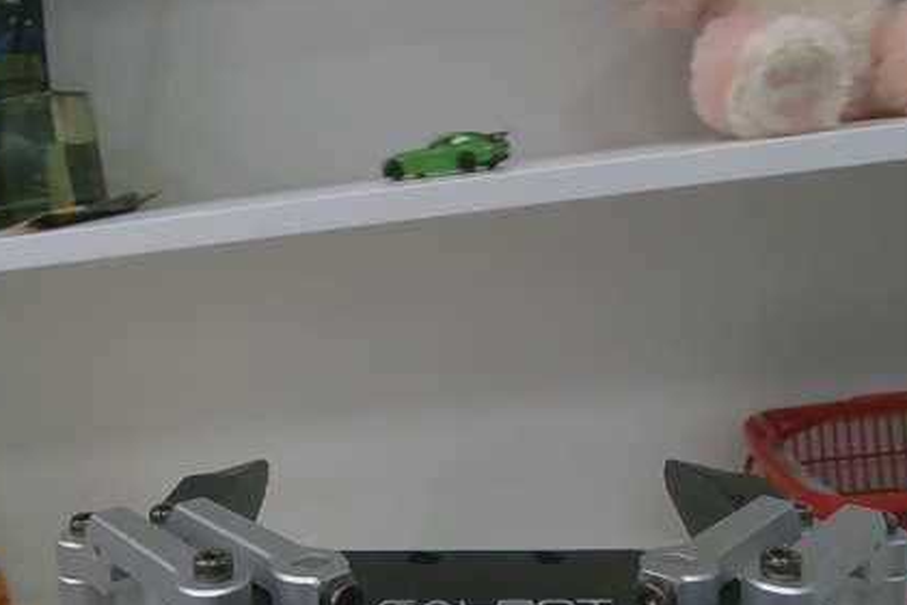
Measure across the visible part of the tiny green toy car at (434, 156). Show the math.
Physical size ≈ 7.8 cm
Edge pixels: (386, 163), (510, 146)
Size in the image = sqrt((510 - 386)^2 + (163 - 146)^2) = 125 px
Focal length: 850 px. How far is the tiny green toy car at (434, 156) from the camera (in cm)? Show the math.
Distance from the camera = focal length * physical size / size in the image = 850 * 7.8 / 125 = 53.0 cm
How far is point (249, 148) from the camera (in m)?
0.696
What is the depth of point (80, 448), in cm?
75.3
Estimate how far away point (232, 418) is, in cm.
73.7
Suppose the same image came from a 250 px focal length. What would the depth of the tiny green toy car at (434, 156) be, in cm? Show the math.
Distance from the camera = focal length * physical size / size in the image = 250 * 7.8 / 125 = 15.6 cm
